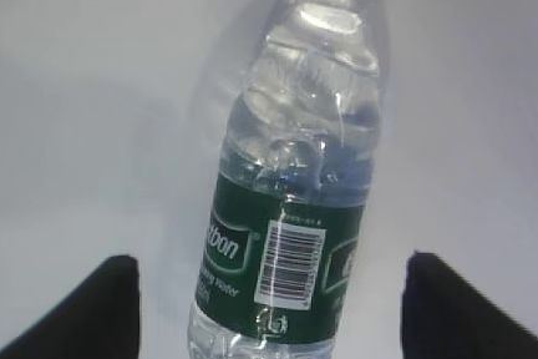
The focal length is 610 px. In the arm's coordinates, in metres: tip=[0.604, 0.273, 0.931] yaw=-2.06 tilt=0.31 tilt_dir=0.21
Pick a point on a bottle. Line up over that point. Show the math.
Bottle: at (303, 125)
Going straight down, the gripper lands at: (323, 189)
Offset right in the image ≈ -0.008 m
Offset up in the image ≈ 0.022 m
Image right, in the arm's axes = (cos(yaw), sin(yaw)) = (cos(-2.06), sin(-2.06)) = (-0.470, -0.883)
Image up, in the arm's axes = (-sin(yaw), cos(yaw)) = (0.883, -0.470)
Move = offset right * image right + offset up * image up = -0.008 * (-0.470, -0.883) + 0.022 * (0.883, -0.470) = (0.023, -0.003) m
New position = tip + move = (0.604, 0.273) + (0.023, -0.003) = (0.627, 0.270) m
Length of the move = sqrt(0.023^2 + (-0.003)^2) = 0.023 m
Lined up before the move (within 0.02 m)? 0.023 >= 0.02, so no
